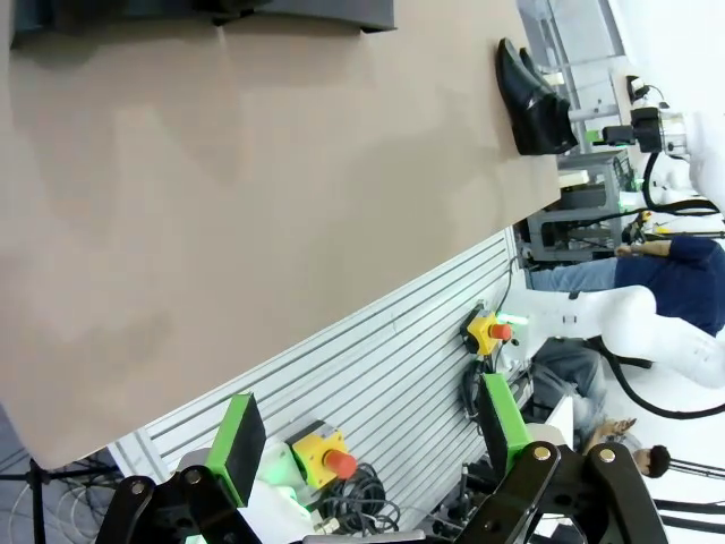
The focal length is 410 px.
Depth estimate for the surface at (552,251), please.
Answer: ~2682 mm.
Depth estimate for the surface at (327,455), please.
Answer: ~583 mm.
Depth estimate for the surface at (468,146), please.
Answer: ~697 mm.
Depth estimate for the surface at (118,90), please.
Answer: ~308 mm.
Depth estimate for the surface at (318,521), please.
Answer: ~607 mm.
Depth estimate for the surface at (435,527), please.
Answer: ~853 mm.
